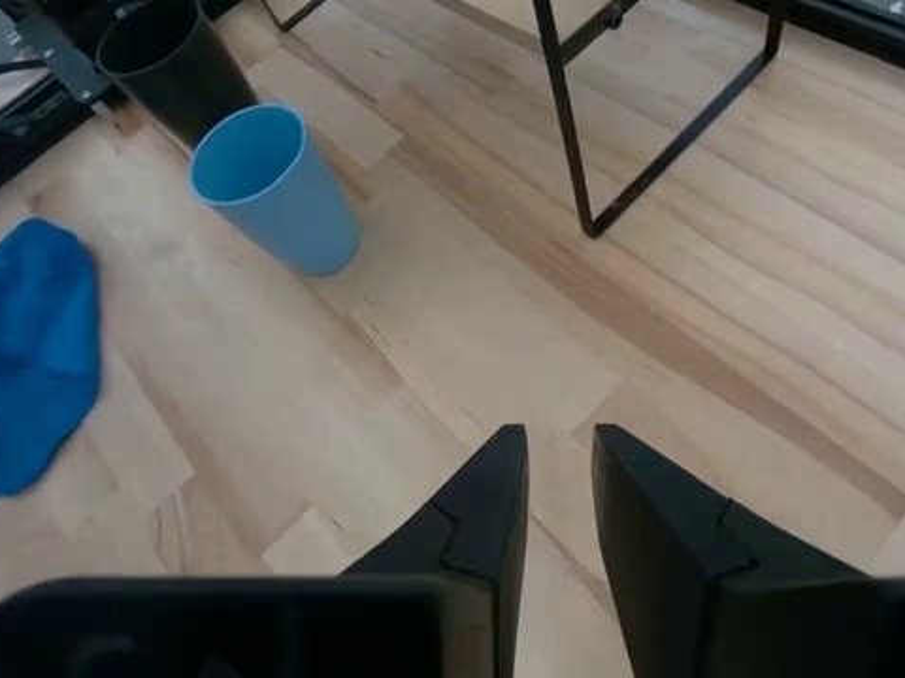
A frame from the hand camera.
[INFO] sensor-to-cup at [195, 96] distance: 42 cm
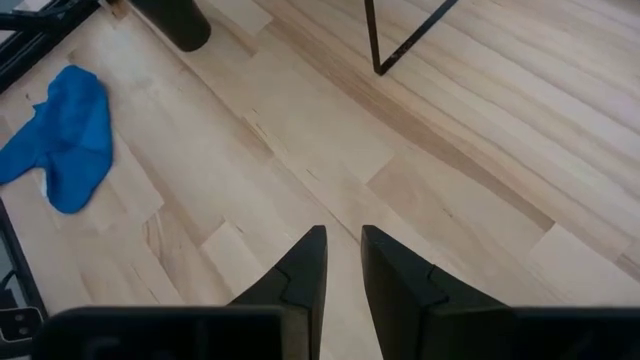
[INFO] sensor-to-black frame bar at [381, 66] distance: 39 cm
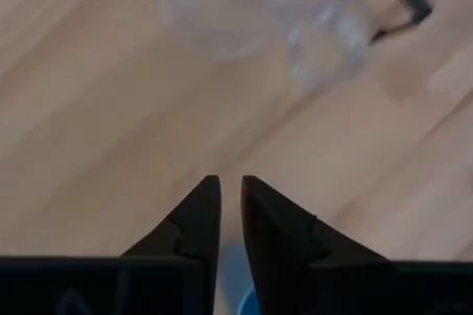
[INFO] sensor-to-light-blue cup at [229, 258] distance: 33 cm
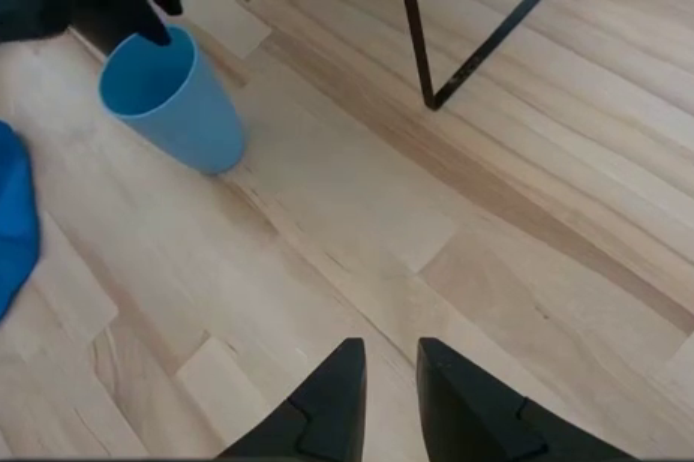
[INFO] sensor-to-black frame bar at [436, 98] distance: 39 cm
